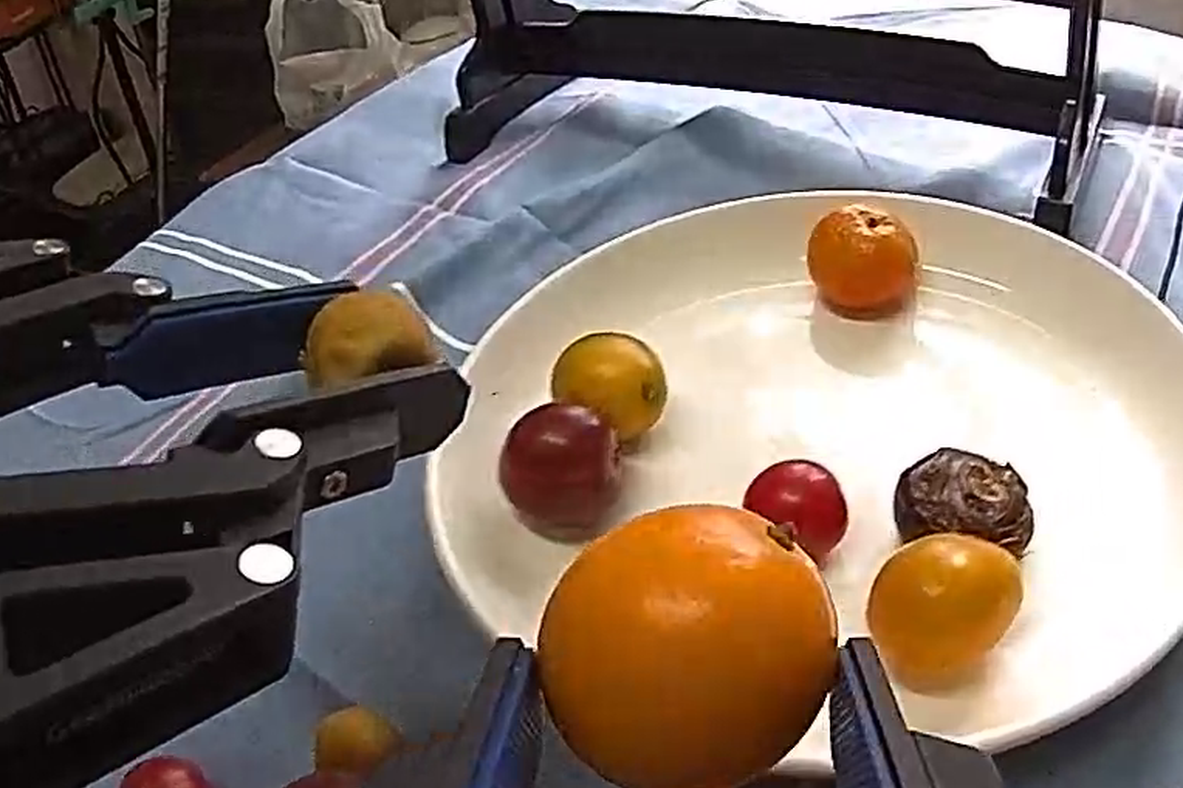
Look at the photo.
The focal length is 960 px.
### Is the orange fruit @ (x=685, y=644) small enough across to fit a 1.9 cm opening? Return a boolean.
false

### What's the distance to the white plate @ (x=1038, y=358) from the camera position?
33.3 cm

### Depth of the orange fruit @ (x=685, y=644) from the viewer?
10.3 cm

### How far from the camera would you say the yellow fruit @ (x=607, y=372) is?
30.6 cm

